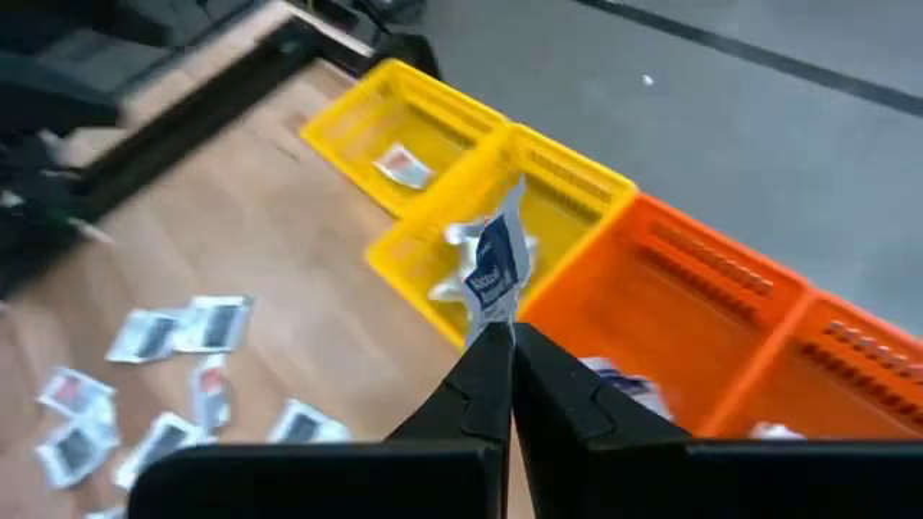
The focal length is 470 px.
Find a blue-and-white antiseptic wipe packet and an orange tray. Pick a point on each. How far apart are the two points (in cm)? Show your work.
Blue-and-white antiseptic wipe packet: at (498, 278), depth ≈ 11.6 cm
Orange tray: at (668, 302), depth ≈ 31.1 cm
Difference across the image ≈ 12.7 cm
Depth difference = 31.1 - 11.6 = 19.5 cm
Straight-line distance = √(difference across the image² + depth difference²) = √(12.7² + 19.5²) = 23.3 cm
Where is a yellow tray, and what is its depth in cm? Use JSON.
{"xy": [579, 193], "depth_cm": 34.3}
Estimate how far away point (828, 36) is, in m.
1.609
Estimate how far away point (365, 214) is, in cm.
41.6
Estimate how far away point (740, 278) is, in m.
0.274
